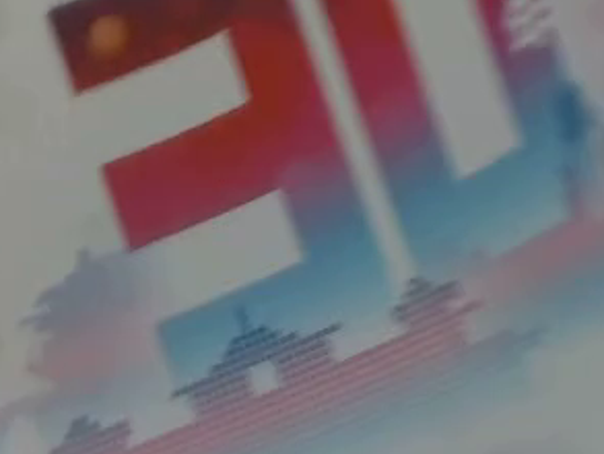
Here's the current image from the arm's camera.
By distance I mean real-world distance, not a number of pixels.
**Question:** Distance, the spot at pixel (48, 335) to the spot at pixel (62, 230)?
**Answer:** 2.0 cm

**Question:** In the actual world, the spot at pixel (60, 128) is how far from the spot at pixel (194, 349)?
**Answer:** 5.0 cm

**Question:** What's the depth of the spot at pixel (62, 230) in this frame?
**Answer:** 24.3 cm

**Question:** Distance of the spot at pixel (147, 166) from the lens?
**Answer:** 24.4 cm

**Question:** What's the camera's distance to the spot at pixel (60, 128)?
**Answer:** 24.5 cm

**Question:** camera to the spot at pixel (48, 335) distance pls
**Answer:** 24.2 cm

